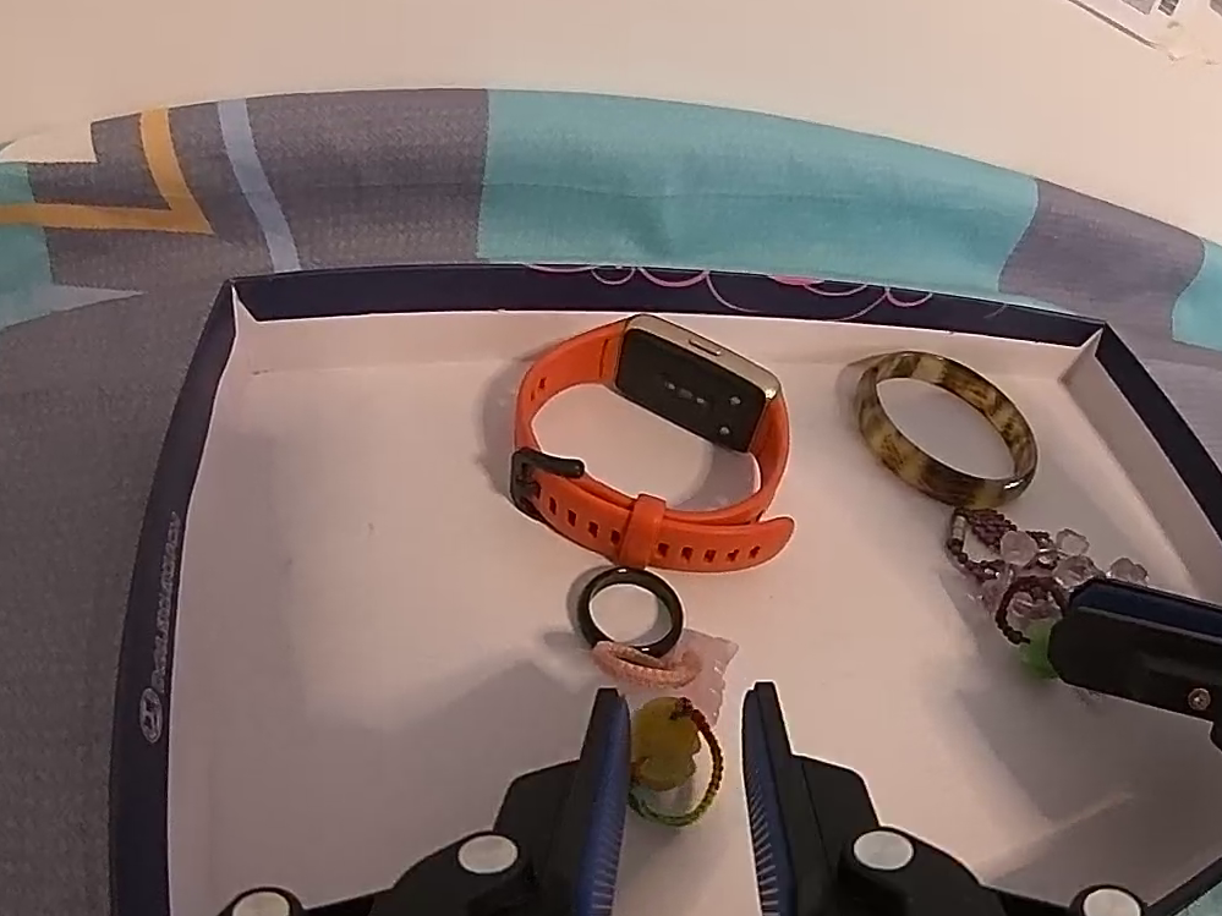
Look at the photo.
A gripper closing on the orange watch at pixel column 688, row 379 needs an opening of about 6.4 cm.
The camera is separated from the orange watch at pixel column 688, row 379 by 18.8 cm.
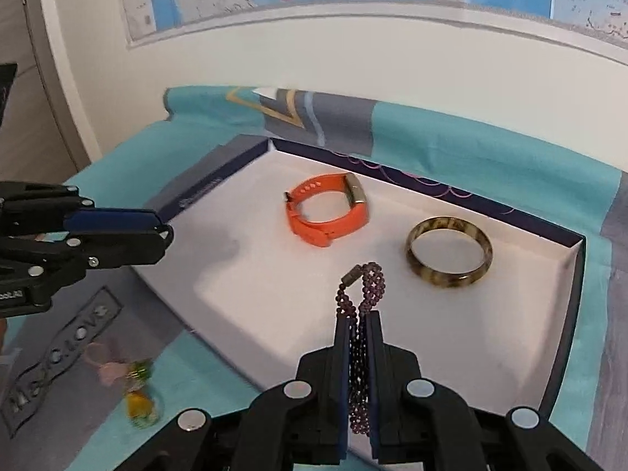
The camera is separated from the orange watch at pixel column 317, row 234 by 23.6 cm.
